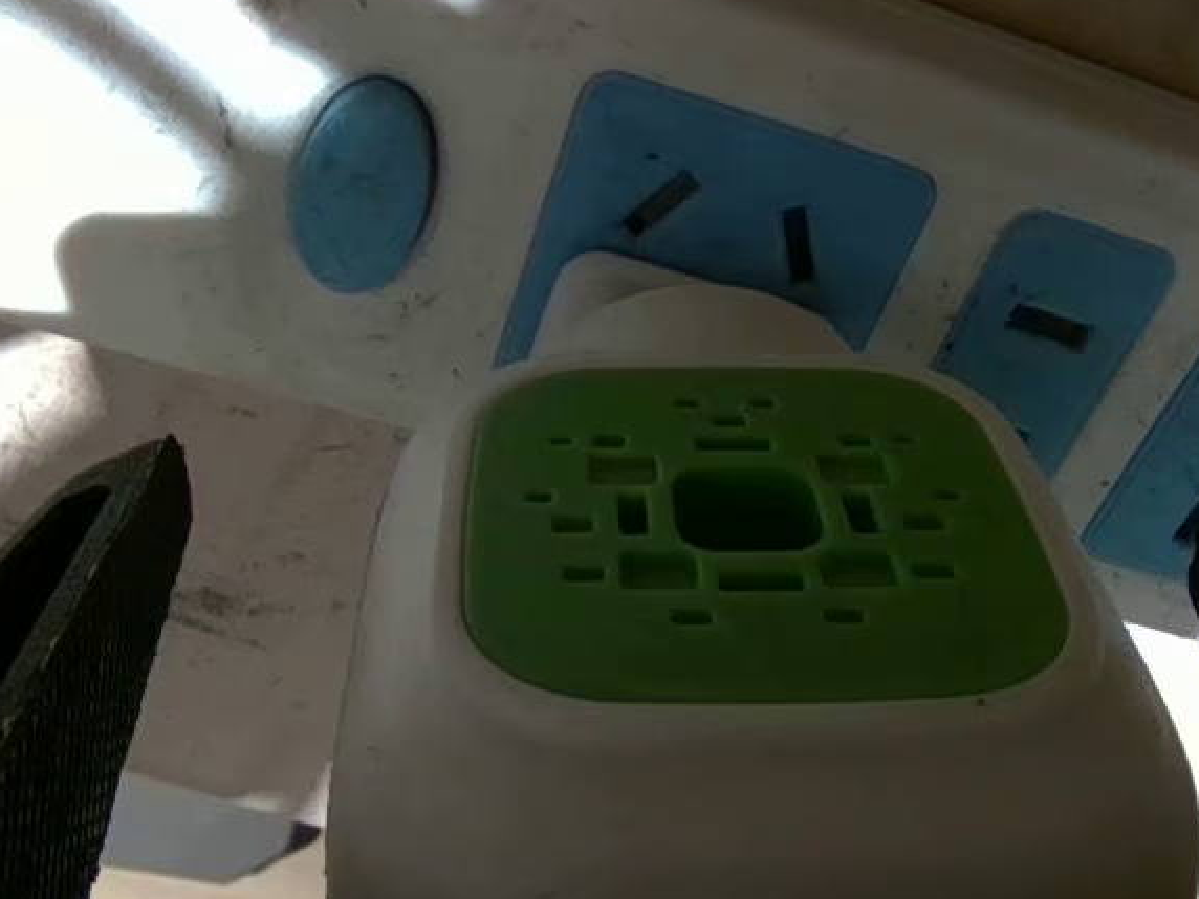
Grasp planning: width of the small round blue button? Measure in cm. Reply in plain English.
I'd say 1.4 cm.
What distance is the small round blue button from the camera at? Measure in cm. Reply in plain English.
It's roughly 12.6 cm from the lens.
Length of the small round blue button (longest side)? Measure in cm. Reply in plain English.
Looks like 2.0 cm.
